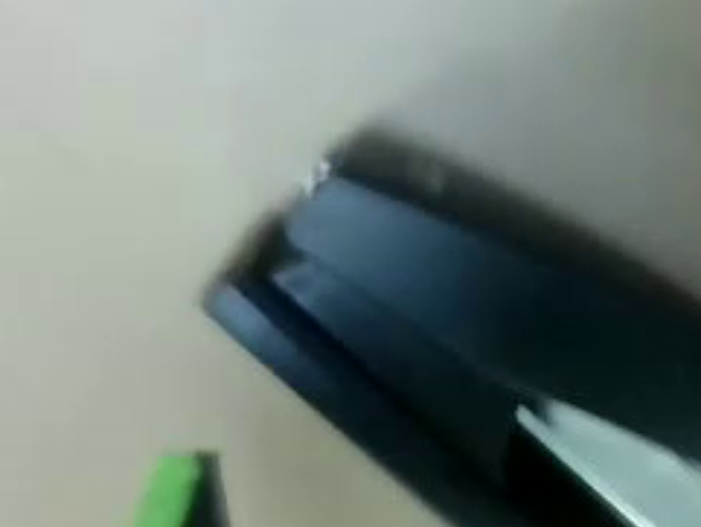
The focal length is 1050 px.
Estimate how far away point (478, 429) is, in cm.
16.9
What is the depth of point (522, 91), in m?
0.178
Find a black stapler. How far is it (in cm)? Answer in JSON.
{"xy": [606, 432], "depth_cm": 17.2}
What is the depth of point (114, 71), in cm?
18.0
